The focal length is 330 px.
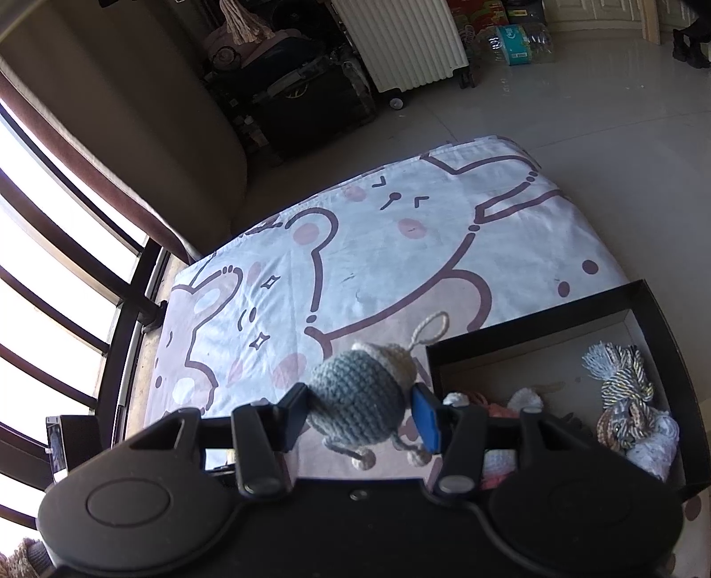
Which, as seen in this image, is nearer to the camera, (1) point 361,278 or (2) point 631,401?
(2) point 631,401

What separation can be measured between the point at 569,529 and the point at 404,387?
9.4cm

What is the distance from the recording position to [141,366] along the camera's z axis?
2.134 feet

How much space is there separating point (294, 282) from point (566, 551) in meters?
0.448

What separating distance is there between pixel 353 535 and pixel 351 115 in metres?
1.152

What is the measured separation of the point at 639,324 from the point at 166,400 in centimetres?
62.8

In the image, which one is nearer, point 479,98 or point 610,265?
point 610,265

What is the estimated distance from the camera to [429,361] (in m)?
0.243

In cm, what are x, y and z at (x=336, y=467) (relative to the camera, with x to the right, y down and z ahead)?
(-2.5, 15.4, 29.5)

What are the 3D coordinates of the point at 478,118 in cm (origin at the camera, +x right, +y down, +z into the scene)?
(33.6, -55.3, 79.9)

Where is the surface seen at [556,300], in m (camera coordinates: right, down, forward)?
(0.193, -0.009, 0.288)

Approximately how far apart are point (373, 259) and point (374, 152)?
2.021 feet

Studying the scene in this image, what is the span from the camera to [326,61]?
0.875 meters

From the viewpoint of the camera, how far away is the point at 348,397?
0.123 meters

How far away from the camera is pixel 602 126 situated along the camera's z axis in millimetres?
599

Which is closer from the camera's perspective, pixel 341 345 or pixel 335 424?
pixel 335 424

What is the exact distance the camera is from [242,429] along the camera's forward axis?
0.079 meters

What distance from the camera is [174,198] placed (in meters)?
0.631

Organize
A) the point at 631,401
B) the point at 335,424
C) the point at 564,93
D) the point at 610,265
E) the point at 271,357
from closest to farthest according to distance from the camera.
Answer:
the point at 335,424 → the point at 631,401 → the point at 610,265 → the point at 271,357 → the point at 564,93

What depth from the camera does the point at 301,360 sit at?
1.244 ft

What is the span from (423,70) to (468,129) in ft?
1.099

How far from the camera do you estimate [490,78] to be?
2.980ft

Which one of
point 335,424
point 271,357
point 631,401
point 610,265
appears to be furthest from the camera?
point 271,357
